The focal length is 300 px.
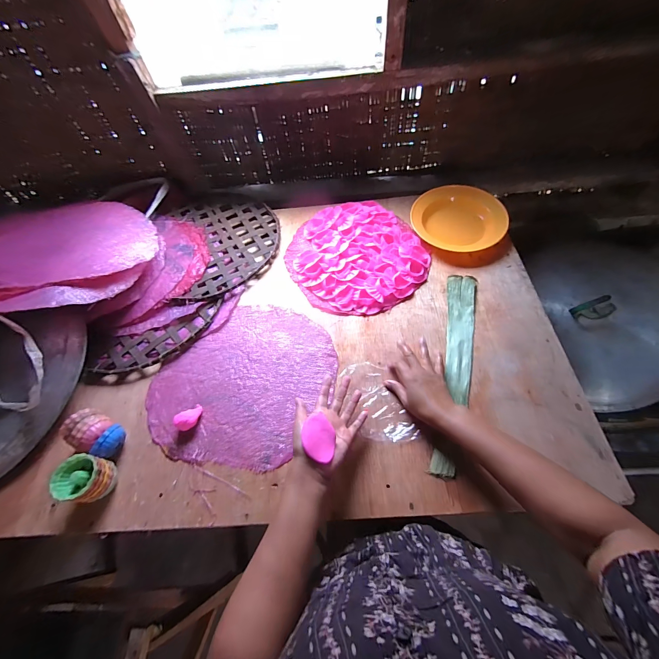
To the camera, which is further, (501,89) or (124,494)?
(501,89)

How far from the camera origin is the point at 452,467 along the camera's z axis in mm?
486

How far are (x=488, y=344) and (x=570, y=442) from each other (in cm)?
20.5

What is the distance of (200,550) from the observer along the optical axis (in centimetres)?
127.8

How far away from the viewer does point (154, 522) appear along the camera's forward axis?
1.572 feet

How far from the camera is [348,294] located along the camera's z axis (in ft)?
2.202

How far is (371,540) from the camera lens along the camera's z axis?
1.475 feet

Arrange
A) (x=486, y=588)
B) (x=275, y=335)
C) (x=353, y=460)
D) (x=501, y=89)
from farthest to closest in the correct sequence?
(x=501, y=89)
(x=275, y=335)
(x=353, y=460)
(x=486, y=588)

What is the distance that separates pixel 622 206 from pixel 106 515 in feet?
5.081

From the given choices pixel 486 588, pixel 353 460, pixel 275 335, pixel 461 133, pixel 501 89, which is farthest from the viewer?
pixel 461 133

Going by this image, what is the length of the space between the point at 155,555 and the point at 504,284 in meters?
1.664

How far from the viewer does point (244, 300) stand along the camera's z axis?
69.0cm

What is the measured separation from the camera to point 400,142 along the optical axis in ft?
2.782

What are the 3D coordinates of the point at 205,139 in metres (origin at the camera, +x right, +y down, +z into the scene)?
(-0.352, -0.542, 0.864)

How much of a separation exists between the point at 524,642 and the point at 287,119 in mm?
1017

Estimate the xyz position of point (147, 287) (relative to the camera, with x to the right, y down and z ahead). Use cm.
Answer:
(-41.5, -9.5, 69.1)

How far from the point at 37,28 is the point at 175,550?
67.01 inches

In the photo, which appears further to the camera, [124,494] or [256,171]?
[256,171]

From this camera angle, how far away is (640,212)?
94.0 cm

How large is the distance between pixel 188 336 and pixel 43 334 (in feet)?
0.787

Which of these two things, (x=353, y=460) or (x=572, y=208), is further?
(x=572, y=208)

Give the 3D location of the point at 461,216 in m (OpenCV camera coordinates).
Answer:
(0.329, -0.282, 0.749)

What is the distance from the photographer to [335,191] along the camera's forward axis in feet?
3.218
